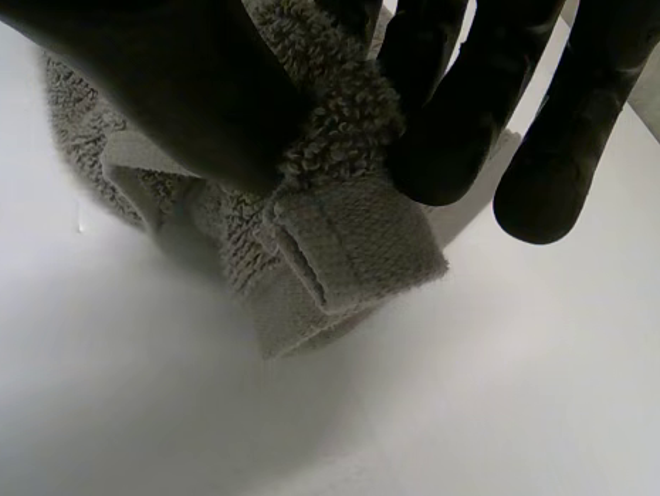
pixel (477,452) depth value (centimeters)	22.1
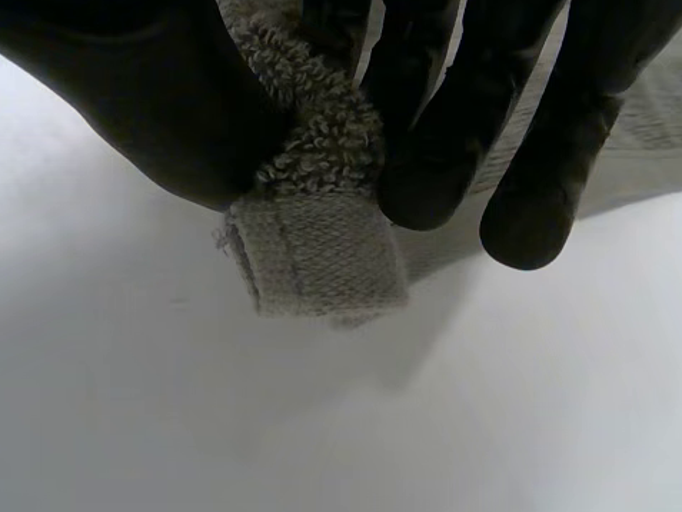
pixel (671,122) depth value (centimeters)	27.7
